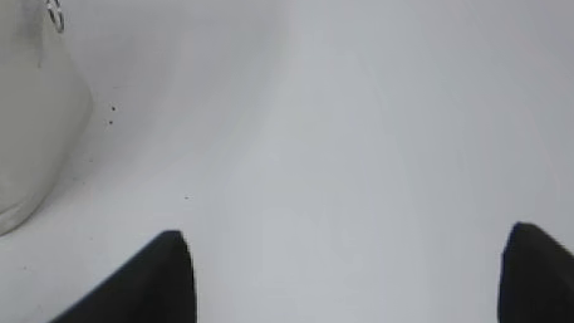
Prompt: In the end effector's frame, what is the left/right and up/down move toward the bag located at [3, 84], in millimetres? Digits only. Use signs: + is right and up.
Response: [-182, -33]

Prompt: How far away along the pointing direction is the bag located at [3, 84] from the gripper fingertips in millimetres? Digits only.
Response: 223

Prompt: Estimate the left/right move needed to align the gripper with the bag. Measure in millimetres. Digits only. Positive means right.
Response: -182

